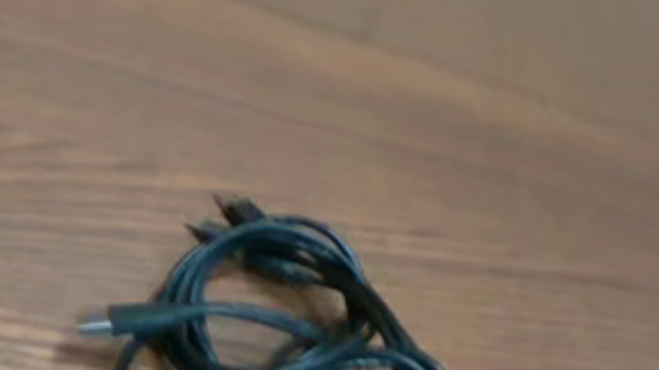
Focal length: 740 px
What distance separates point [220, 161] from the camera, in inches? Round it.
17
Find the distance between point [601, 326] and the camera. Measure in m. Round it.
0.49
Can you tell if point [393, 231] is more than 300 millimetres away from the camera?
Yes.
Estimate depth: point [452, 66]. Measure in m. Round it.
0.72
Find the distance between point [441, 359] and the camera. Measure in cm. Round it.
39
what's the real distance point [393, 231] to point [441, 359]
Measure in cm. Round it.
10
